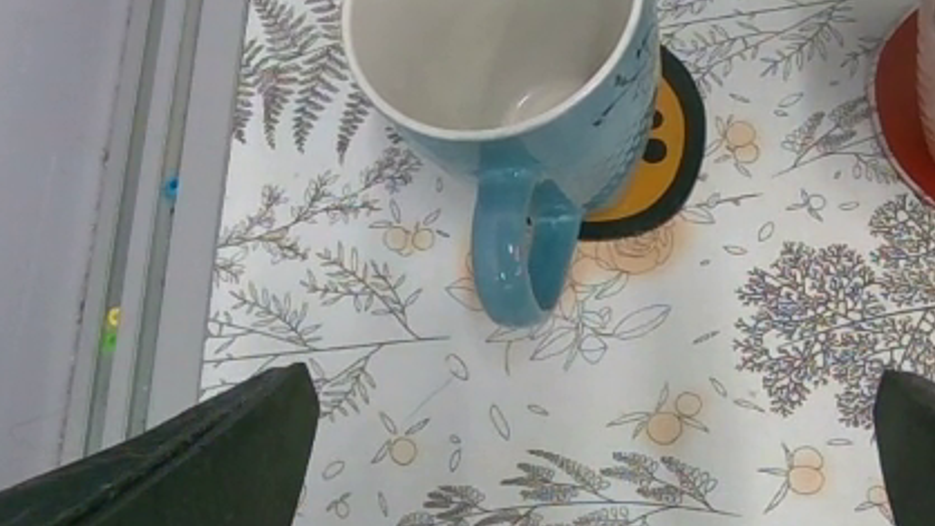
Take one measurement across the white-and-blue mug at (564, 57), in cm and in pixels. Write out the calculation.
Actual size: about 7.1 cm
Edge pixels: (411, 144), (655, 7)
Size in the image = sqrt((655 - 411)^2 + (144 - 7)^2) = 280 px
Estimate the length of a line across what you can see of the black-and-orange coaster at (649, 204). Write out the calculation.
Actual size: about 6.5 cm
Edge pixels: (623, 239), (694, 80)
Size in the image = sqrt((694 - 623)^2 + (239 - 80)^2) = 174 px
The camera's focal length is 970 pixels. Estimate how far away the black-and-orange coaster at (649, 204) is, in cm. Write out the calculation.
Depth = focal length * actual size / size in the image = 970 * 6.5 / 174 = 36.2 cm
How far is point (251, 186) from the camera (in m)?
0.37
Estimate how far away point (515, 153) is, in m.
0.25
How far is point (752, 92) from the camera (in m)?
0.34
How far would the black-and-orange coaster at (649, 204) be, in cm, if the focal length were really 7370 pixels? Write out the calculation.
Depth = focal length * actual size / size in the image = 7370 * 6.5 / 174 = 275.3 cm
